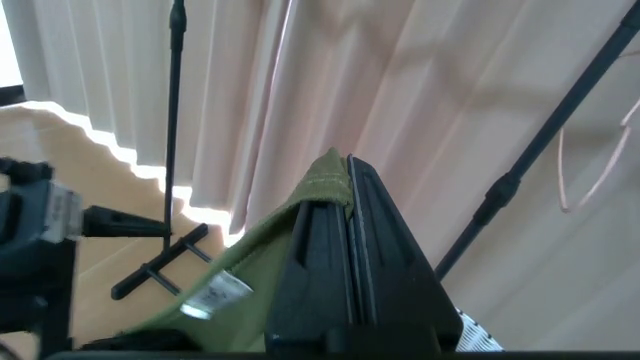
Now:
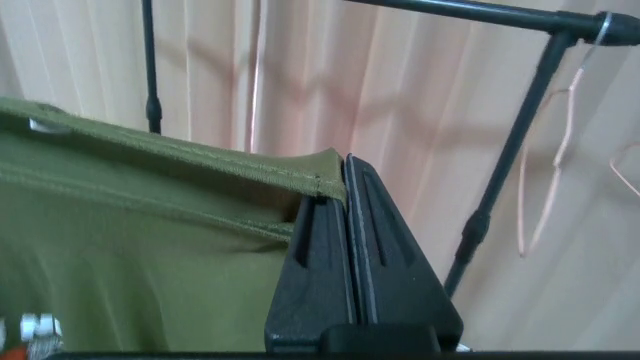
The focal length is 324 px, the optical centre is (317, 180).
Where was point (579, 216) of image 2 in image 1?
[598, 199]
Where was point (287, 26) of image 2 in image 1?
out of view
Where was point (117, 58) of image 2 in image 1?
out of view
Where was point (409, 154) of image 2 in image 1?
[438, 110]
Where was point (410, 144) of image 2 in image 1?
[442, 99]
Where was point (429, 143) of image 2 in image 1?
[462, 101]
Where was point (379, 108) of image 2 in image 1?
[416, 55]
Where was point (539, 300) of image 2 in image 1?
[534, 276]
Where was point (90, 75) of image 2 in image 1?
out of view
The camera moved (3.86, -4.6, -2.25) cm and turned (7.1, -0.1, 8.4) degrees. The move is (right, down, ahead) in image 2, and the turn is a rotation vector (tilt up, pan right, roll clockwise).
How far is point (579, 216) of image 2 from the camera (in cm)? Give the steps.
In image 1: (598, 199)
Lens distortion: small
Corrected for the turn = (598, 199) rotated by (-7.1, 0.1, -8.4) degrees = (604, 198)
Disparity in x = 604 - 579 = 25 px
Pixels from centre = 604 - 317 = 287 px
Depth = (focal length × move right - pixels from centre × move ahead) / disparity = (324 × 3.86 - 287 × (-2.25)) / 25 = (1250.64 - (-645.75)) / 25 = 1896.39 / 25 = 75.9 cm
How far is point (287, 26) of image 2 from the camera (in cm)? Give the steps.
In image 1: out of view, so can't triangulate
Depth ≈ 73.1 cm
